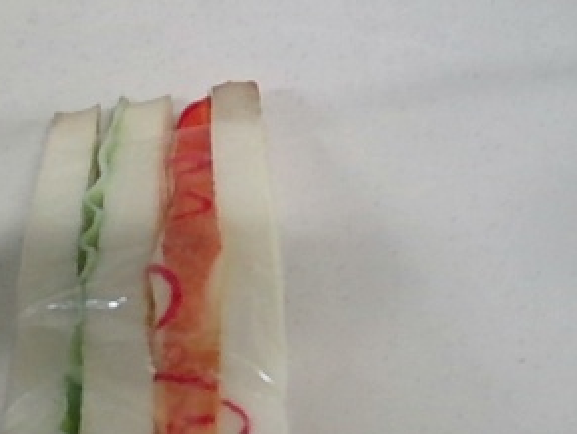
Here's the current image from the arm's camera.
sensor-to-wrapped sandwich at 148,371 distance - 0.124 m
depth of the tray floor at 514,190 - 0.200 m
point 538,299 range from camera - 0.202 m
